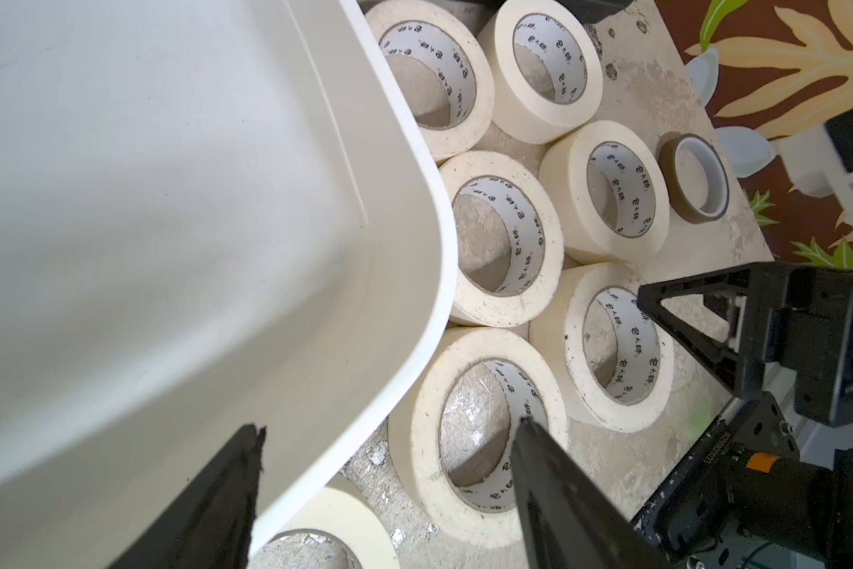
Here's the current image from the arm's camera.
Moving straight along its axis, the tool tip reaches the level of the shallow white plastic storage box at pixel column 420, row 250 after 0.11 metres.
The lateral correction needed for the shallow white plastic storage box at pixel column 420, row 250 is to the right.
